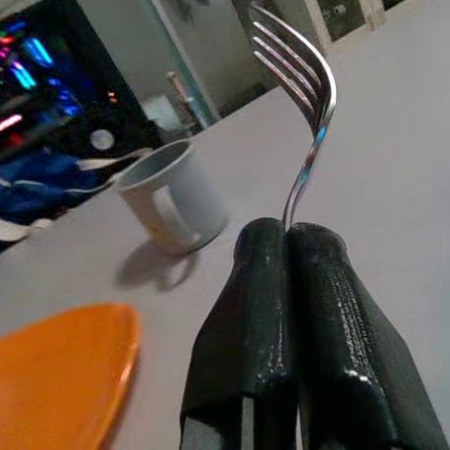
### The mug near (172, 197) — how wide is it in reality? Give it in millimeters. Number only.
71

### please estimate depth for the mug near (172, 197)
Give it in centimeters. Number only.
32.7

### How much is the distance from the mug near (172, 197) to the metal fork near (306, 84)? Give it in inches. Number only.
8.8

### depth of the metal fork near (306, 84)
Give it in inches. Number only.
4.7

